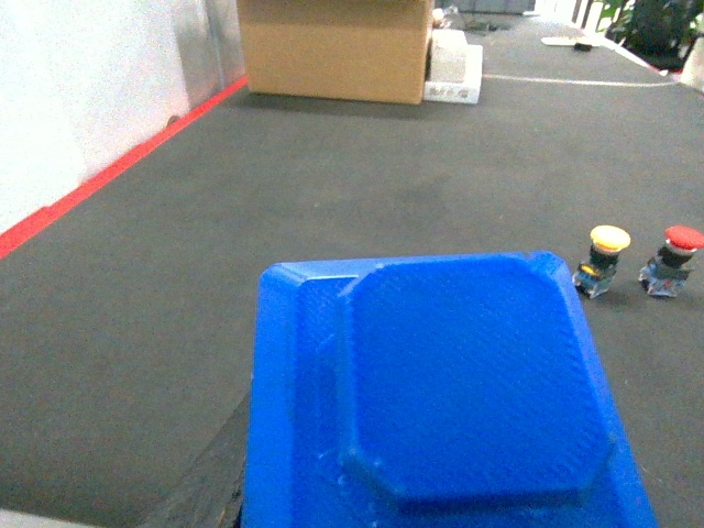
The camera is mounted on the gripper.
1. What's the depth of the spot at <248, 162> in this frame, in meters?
Along the camera's viewing axis, the spot at <248, 162> is 0.828 m out.
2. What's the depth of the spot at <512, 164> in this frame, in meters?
Along the camera's viewing axis, the spot at <512, 164> is 0.841 m out.
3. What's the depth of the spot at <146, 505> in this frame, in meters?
Along the camera's viewing axis, the spot at <146, 505> is 0.336 m out.
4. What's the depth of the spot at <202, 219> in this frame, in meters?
Along the camera's viewing axis, the spot at <202, 219> is 0.661 m out.
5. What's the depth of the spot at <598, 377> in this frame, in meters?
Along the camera's viewing axis, the spot at <598, 377> is 0.061 m out.
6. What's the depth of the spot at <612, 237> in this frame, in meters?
Along the camera's viewing axis, the spot at <612, 237> is 0.482 m out.
